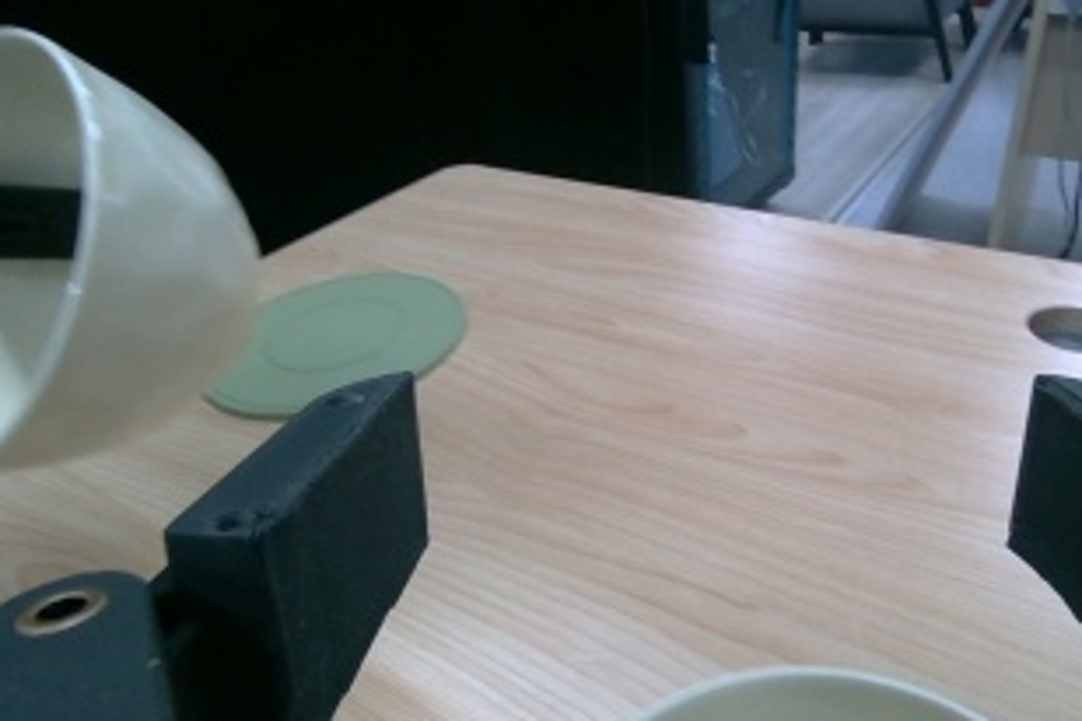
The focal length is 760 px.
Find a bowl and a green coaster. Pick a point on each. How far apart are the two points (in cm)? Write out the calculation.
Bowl: pixel (82, 295), depth ~ 18.5 cm
Green coaster: pixel (344, 330), depth ~ 47.4 cm
Offset in the image plane ~ 5.4 cm
Depth offset = 47.4 - 18.5 = 28.9 cm
Total distance = sqrt(offset in the image plane**2 + depth offset**2) = sqrt(5.4**2 + 28.9**2) = 29.4 cm
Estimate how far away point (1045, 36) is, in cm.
139.2
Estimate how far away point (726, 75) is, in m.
1.69
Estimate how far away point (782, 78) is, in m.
1.97
